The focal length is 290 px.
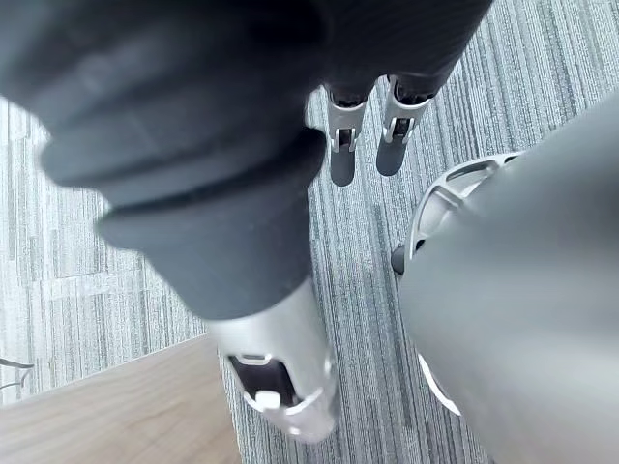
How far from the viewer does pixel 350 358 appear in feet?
1.931

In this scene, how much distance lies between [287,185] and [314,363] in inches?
2.75

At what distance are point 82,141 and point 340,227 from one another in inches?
21.91

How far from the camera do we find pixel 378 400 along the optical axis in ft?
1.868

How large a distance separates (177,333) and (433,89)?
2.429ft

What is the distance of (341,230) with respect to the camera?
23.75 inches

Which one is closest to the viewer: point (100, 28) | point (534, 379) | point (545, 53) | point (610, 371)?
point (100, 28)

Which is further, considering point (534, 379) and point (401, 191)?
point (401, 191)

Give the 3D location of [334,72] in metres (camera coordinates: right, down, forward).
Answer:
(0.008, -0.038, 0.064)

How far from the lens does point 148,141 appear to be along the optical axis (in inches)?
2.45

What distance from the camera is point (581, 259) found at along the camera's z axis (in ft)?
0.325

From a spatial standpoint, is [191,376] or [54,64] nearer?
[54,64]

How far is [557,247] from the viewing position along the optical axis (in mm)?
107

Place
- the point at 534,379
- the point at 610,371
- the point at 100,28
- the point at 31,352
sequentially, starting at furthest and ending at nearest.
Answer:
the point at 31,352 → the point at 534,379 → the point at 610,371 → the point at 100,28

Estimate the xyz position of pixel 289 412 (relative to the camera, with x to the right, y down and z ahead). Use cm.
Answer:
(-0.4, 6.5, 11.2)

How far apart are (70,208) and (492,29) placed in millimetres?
1090

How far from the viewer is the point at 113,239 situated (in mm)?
79

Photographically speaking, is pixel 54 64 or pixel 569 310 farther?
pixel 569 310

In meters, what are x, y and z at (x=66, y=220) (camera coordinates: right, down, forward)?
(-0.656, -0.064, 0.823)

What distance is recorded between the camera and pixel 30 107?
61 millimetres

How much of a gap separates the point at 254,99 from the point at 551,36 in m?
0.736

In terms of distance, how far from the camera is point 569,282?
102mm

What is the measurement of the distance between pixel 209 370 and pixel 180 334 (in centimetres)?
14.5
